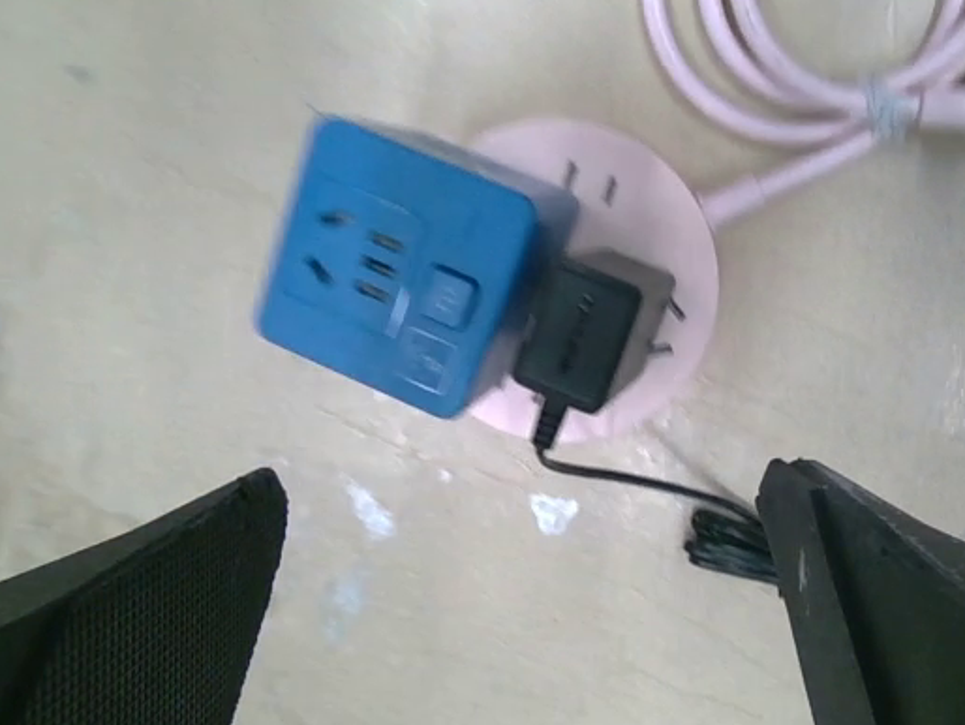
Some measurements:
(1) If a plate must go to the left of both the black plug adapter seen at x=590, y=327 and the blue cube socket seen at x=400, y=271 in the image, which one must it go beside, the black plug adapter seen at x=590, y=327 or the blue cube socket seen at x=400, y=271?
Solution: the blue cube socket
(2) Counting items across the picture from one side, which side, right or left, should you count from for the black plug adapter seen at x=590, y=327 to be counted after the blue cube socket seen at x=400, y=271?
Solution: left
